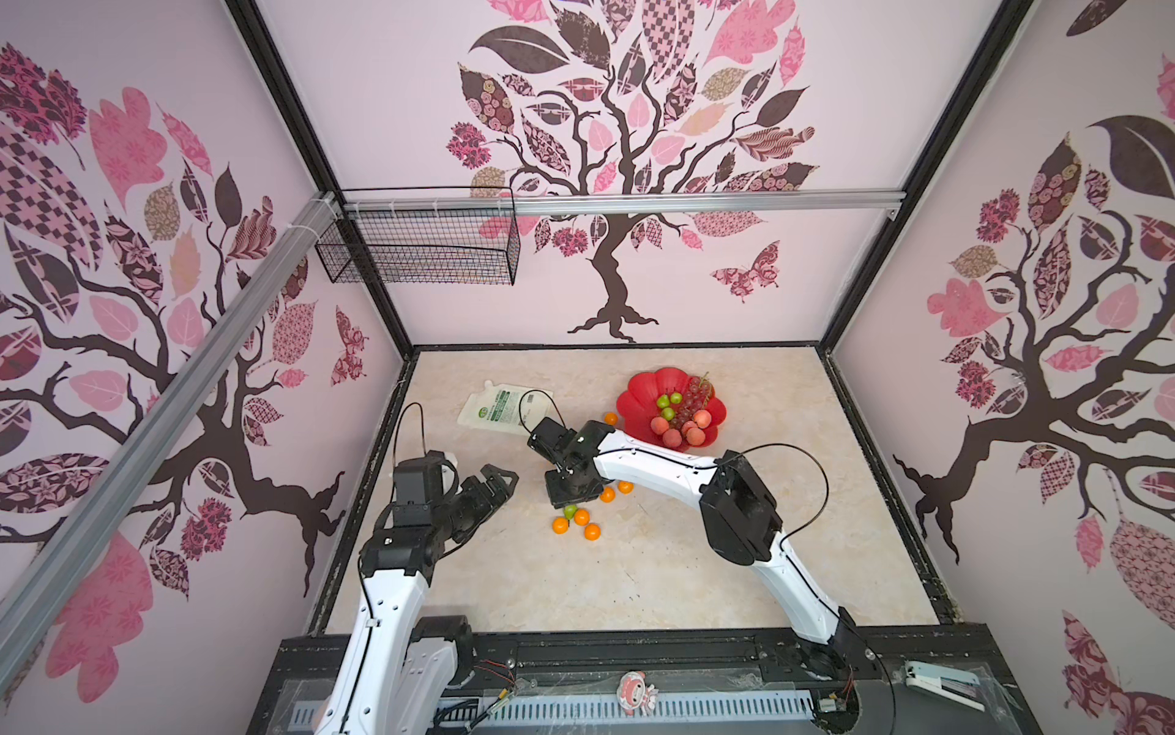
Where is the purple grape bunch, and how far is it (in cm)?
(699, 391), 105.8 cm
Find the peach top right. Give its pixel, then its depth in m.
(702, 418), 1.028 m
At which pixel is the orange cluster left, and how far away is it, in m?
(560, 525), 0.891 m
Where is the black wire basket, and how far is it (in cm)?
(375, 234), 95.5 cm
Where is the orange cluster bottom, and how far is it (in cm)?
(592, 531), 88.4 cm
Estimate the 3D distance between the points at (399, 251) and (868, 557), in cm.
133.8
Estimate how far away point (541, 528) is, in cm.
90.8
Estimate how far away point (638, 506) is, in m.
0.938
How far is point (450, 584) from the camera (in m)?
0.843
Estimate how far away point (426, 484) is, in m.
0.596
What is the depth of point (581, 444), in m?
0.676
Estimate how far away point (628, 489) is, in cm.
94.8
